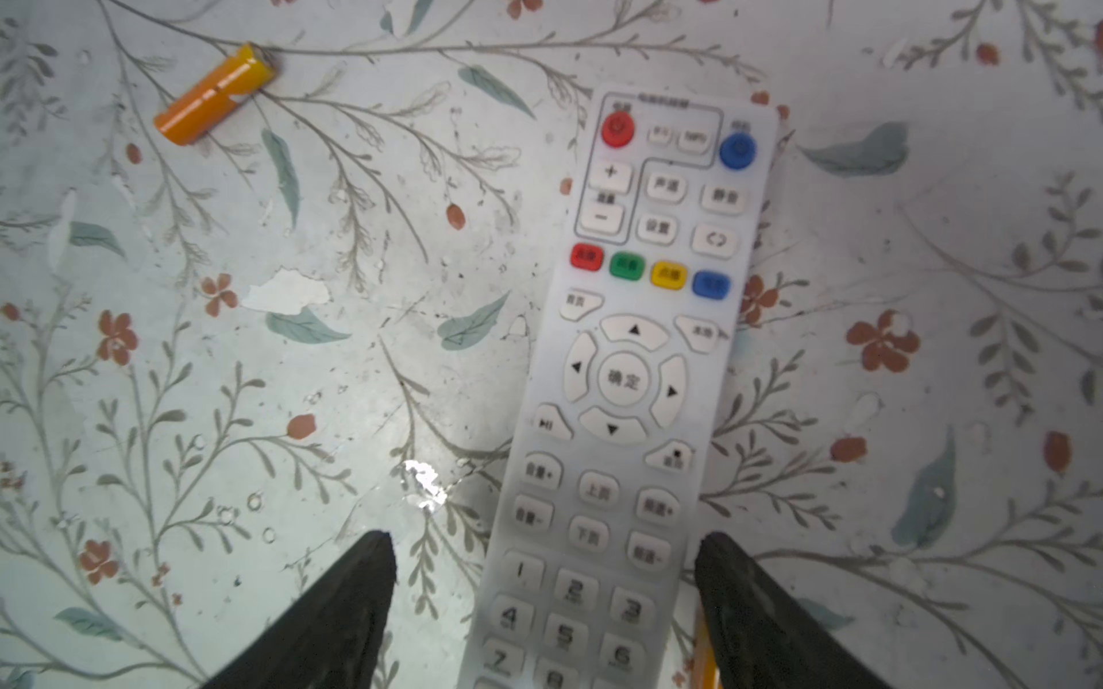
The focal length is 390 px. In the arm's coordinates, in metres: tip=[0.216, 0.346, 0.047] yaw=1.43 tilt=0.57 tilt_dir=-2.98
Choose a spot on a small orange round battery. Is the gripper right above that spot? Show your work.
Small orange round battery: pixel (211, 96)
Spot straight below the gripper: (545, 548)
Gap right in the image ≈ -0.115 m
Gap up in the image ≈ 0.127 m
Image right, in the arm's axes = (cos(yaw), sin(yaw)) = (cos(1.43), sin(1.43)) = (0.140, 0.990)
Image up, in the arm's axes = (-sin(yaw), cos(yaw)) = (-0.990, 0.140)
Move = gap right · image right + gap up · image up = -0.115 · (0.140, 0.990) + 0.127 · (-0.990, 0.140) = (-0.142, -0.096) m
New position = tip + move = (0.216, 0.346) + (-0.142, -0.096) = (0.074, 0.250) m
Length of the move = √((-0.142)² + (-0.096)²) = 0.171 m
Lined up (within 0.02 m)? 0.171 ≥ 0.02, so no
